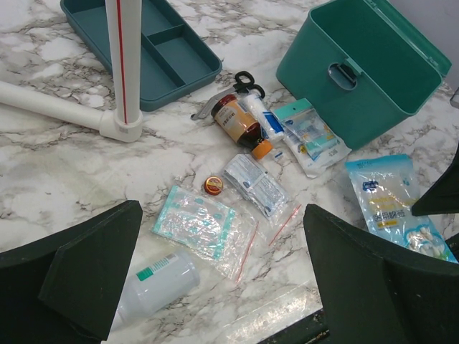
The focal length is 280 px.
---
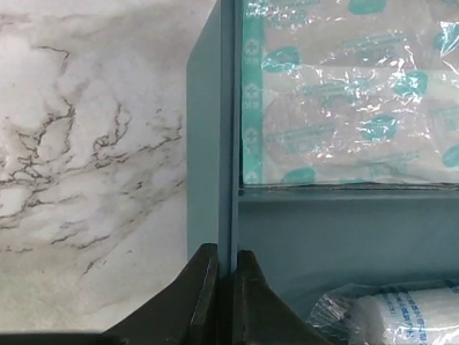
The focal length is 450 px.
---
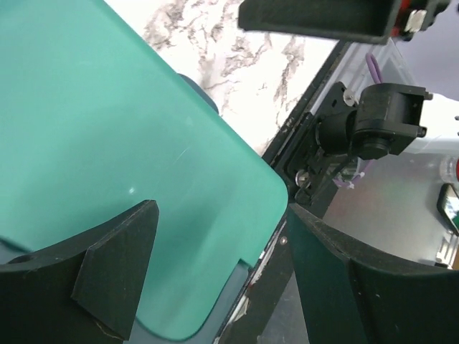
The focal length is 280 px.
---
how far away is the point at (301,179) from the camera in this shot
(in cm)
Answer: 42.5 cm
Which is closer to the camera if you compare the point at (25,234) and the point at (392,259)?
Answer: the point at (392,259)
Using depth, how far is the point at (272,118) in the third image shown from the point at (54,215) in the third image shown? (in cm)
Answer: 32.6 cm
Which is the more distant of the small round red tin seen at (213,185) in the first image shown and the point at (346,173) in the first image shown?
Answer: the point at (346,173) in the first image shown
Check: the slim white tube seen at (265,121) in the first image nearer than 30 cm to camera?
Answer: no
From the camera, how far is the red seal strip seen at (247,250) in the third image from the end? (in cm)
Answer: 36.6 cm
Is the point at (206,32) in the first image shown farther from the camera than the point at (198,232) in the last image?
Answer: yes
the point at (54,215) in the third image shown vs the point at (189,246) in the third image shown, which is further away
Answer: the point at (189,246) in the third image shown
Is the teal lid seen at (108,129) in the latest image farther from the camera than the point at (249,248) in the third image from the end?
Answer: no
